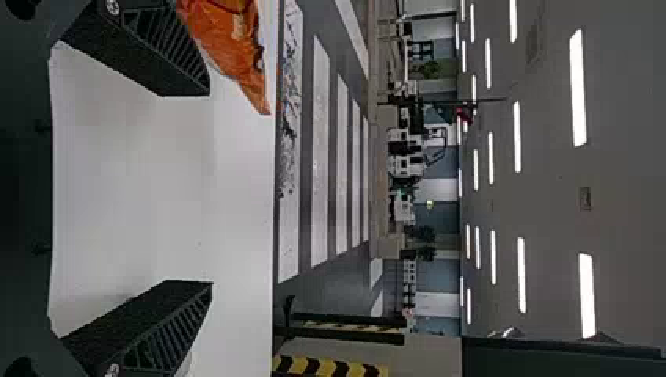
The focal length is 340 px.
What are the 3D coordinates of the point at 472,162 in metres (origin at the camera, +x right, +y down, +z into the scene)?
(4.396, -0.807, 11.209)

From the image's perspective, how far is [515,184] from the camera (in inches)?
245.17

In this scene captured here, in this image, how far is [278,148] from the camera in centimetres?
247.7

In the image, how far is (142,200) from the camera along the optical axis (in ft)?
1.079

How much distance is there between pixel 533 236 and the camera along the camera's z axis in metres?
5.306

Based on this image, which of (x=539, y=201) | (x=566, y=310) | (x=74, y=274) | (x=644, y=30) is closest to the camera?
(x=74, y=274)

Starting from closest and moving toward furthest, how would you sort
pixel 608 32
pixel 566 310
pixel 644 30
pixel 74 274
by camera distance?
pixel 74 274 → pixel 644 30 → pixel 608 32 → pixel 566 310

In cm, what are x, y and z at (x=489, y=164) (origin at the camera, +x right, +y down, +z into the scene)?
(381.4, -58.0, 860.2)

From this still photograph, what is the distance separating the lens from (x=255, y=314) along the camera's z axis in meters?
0.548

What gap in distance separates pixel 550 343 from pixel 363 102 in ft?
16.852

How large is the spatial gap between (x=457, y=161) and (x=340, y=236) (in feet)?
36.712

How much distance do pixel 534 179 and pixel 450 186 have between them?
9.073 meters

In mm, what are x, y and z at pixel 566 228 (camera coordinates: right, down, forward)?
(2740, 500, 4071)

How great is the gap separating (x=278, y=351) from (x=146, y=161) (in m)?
2.352

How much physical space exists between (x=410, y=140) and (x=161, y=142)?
9.944 metres

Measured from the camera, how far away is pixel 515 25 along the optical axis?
6.042 m

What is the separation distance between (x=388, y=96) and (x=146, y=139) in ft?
23.080

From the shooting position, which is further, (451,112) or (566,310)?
(451,112)

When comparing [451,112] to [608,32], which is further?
[451,112]

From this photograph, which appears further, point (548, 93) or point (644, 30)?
point (548, 93)

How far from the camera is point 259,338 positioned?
0.563 m

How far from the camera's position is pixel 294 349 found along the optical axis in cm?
249.6

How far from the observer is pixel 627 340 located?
2857mm
